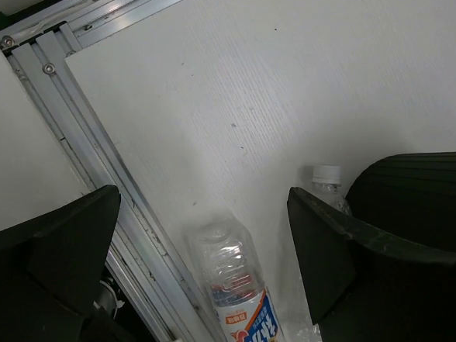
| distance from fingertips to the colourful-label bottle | 20.3 centimeters |
